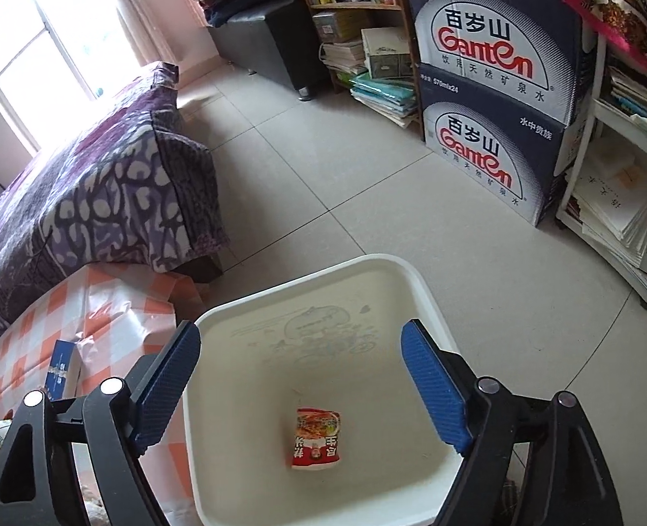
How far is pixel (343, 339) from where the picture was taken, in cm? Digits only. 36.2
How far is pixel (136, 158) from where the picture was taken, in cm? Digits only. 39.5
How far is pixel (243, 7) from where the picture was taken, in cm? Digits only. 106.9
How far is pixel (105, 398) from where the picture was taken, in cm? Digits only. 5.9
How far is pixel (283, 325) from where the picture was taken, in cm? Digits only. 30.6
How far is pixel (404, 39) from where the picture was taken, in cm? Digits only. 61.1
